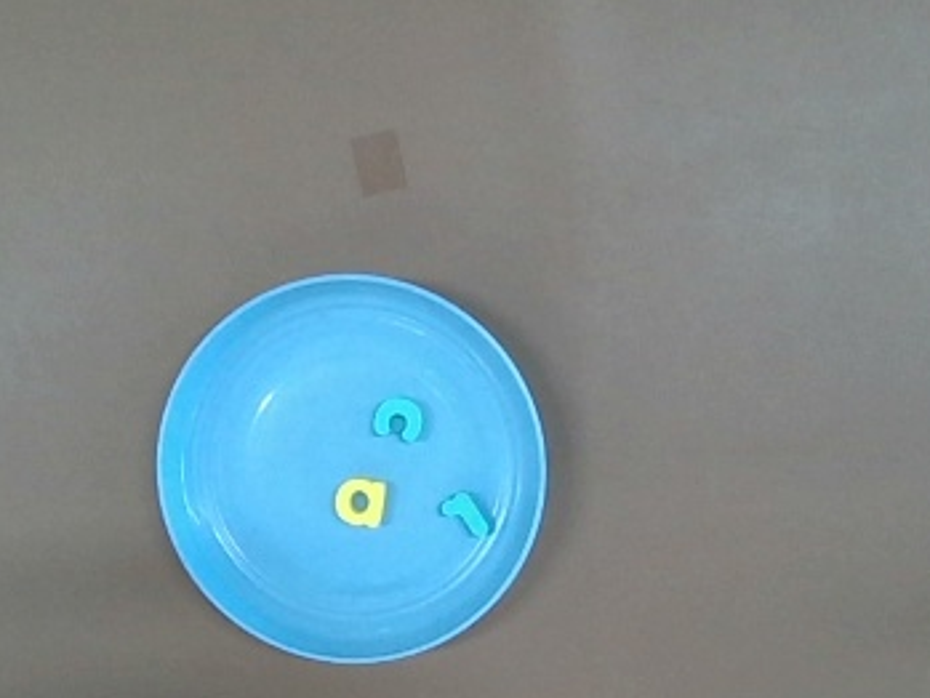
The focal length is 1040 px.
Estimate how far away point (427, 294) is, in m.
0.508
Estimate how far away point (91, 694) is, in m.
0.570
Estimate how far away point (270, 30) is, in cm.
51.9
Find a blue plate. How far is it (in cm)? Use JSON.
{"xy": [257, 534], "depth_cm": 54.6}
